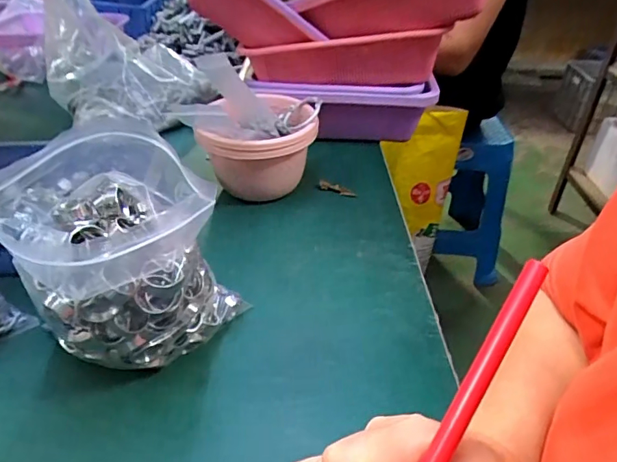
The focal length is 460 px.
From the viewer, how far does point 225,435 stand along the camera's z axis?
0.346 m

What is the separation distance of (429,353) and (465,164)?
2.863ft

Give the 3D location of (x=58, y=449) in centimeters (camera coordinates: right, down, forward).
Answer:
(-18.1, 15.8, 33.6)

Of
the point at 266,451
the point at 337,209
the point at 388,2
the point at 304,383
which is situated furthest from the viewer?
the point at 337,209

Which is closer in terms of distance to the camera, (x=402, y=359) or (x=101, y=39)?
(x=402, y=359)

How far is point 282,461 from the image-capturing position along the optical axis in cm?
33.5

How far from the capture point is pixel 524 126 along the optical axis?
6.213 ft

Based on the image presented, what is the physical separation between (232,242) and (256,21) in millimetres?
308

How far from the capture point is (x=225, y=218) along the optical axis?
55.8 centimetres

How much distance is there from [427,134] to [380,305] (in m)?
0.597

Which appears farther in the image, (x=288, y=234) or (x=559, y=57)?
(x=559, y=57)

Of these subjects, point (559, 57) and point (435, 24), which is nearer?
point (435, 24)

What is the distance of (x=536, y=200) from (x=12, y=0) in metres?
1.676

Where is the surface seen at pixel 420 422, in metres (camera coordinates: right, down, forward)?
(0.046, 0.078, 0.189)

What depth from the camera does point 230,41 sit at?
84.2cm

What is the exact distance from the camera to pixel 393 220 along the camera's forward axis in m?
0.559

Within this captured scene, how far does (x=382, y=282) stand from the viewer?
475 mm

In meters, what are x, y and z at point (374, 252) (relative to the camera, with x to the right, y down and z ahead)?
(0.073, 0.024, 0.512)

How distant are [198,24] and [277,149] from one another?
47.4 cm

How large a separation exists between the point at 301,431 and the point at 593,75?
1.863 meters

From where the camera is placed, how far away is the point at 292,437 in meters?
0.349

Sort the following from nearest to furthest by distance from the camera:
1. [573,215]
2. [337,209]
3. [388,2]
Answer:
[388,2]
[337,209]
[573,215]

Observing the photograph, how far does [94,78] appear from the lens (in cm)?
77.7
